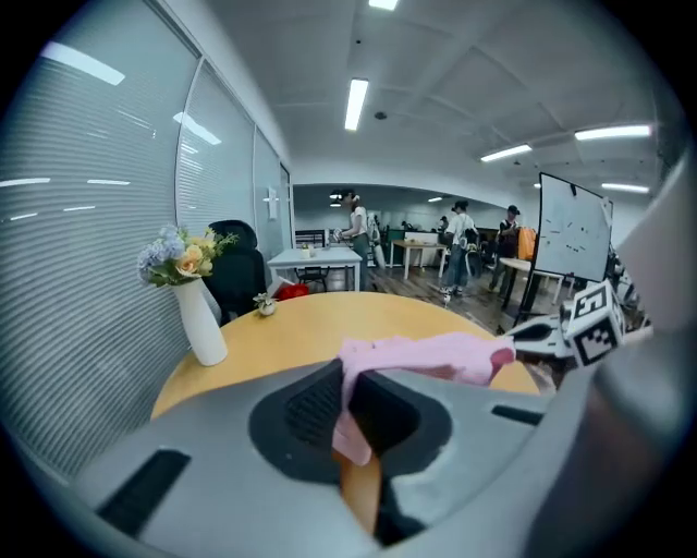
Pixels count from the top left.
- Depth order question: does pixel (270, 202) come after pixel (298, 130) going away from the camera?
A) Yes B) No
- B
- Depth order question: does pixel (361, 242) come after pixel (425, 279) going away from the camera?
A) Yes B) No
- B
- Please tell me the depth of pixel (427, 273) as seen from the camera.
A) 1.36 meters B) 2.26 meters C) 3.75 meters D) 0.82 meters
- C
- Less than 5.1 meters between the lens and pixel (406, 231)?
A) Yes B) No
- A
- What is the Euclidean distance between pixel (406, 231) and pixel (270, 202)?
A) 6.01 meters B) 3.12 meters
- B
